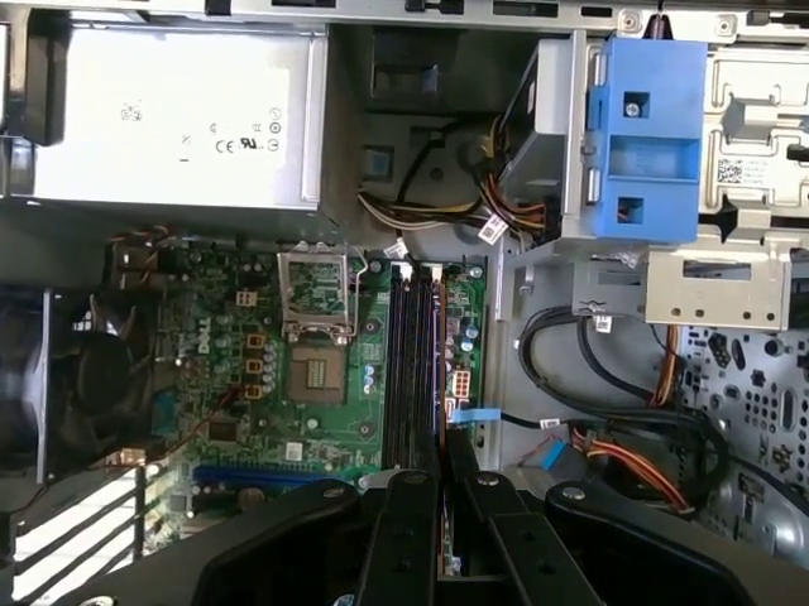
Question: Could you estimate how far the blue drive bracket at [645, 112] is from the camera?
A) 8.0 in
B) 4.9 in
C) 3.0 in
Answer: A

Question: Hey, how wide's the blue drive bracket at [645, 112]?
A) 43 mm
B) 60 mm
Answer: A

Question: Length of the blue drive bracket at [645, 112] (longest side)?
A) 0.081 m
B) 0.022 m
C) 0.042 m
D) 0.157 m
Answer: A

